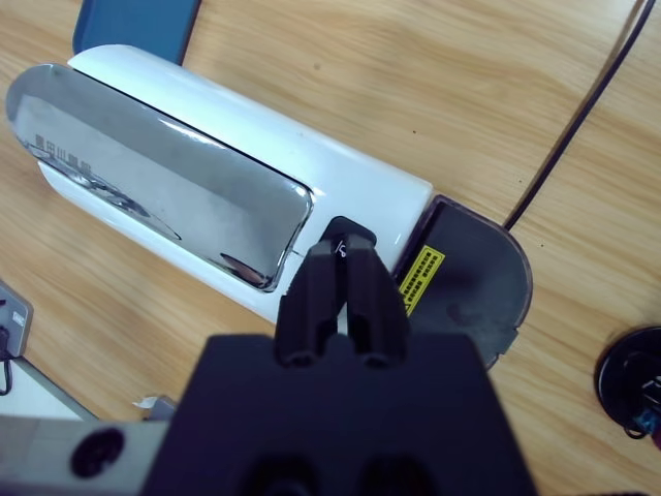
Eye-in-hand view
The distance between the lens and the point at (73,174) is 15.0 cm.
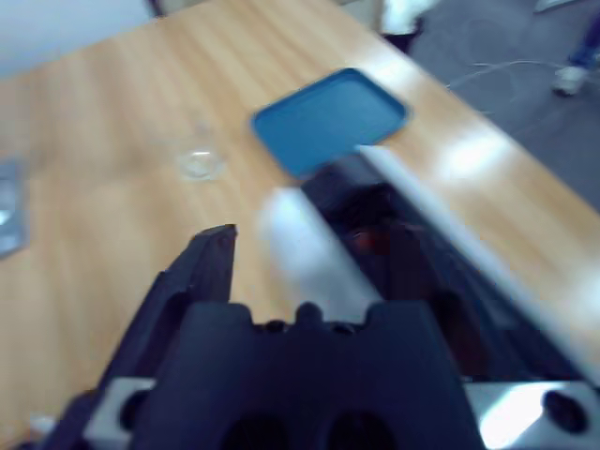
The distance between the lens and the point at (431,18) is 188.4 cm.
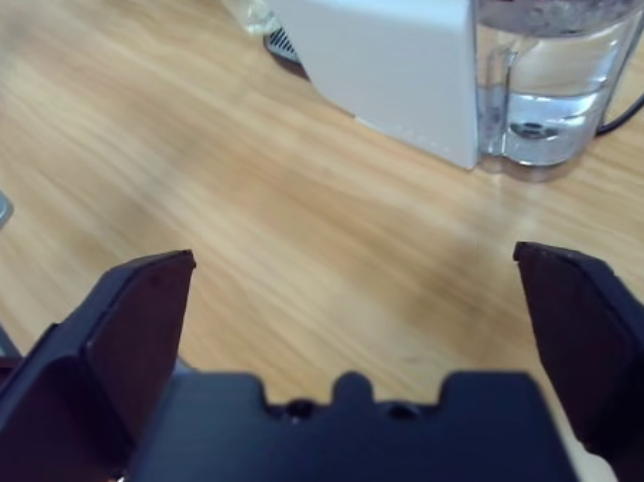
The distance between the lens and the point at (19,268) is 49.0 cm.
